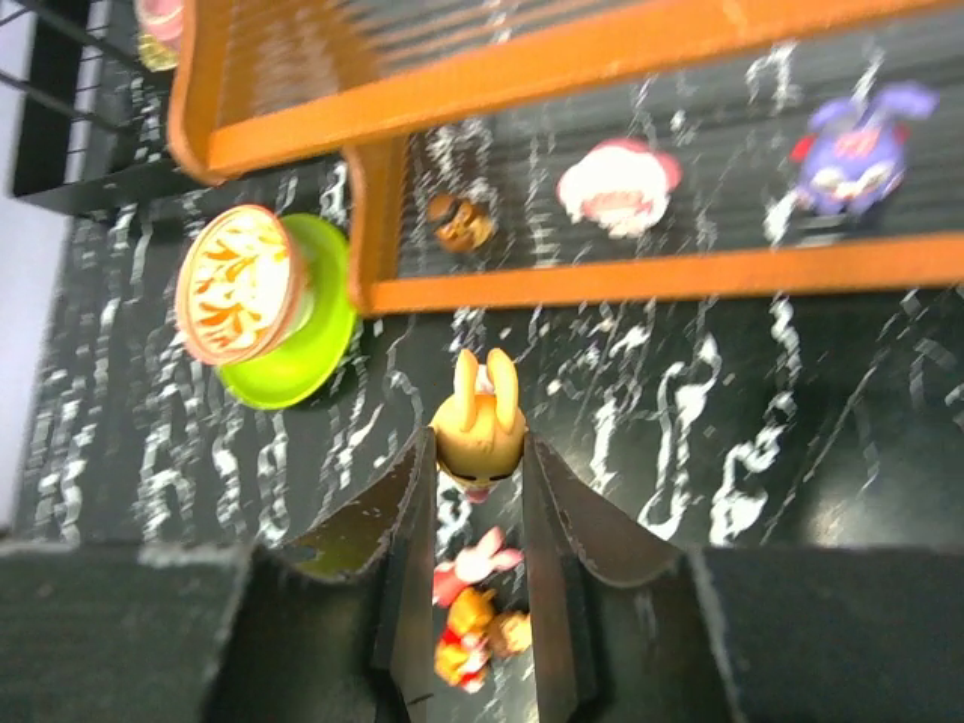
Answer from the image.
Does the brown toy @ <463, 226> stretch wider than 9cm? Answer: no
Checking: how far is the brown toy @ <463, 226> from the green plate @ <276, 380>? Answer: 20.9cm
Tell me: the purple figurine or the green plate, which is nearer the camera? Answer: the purple figurine
